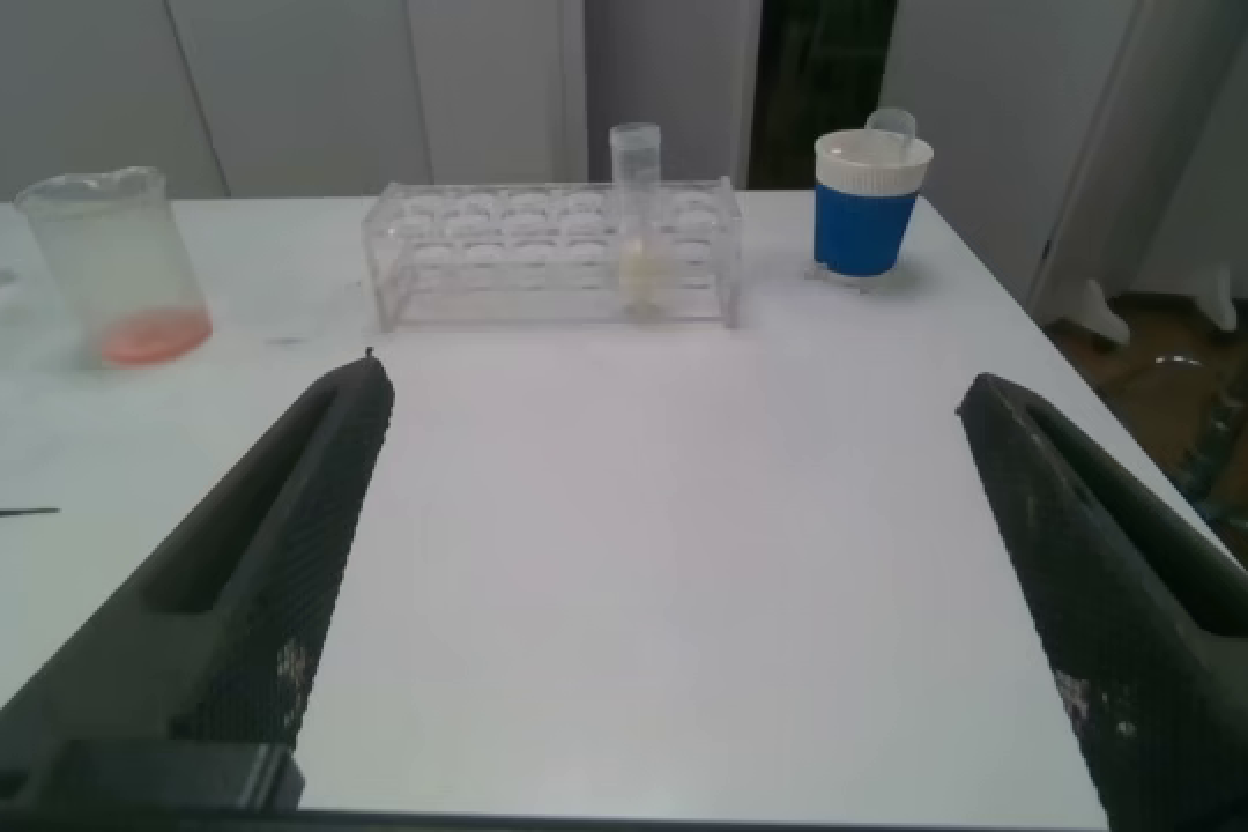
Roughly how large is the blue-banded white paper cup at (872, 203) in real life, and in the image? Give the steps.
True size ≈ 11.0 cm
Edges: (871, 274), (875, 115)
Apparent size = √((875 - 871)² + (274 - 115)²) = 159 px
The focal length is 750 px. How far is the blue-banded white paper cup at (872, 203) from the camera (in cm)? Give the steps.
Depth = focal length × true size / apparent size = 750 × 11.0 / 159 = 51.9 cm
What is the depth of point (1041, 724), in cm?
27.4
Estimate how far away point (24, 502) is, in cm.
37.9
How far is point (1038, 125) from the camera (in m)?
1.445
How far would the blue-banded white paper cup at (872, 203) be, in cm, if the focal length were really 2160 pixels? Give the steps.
Depth = focal length × true size / apparent size = 2160 × 11.0 / 159 = 149.4 cm
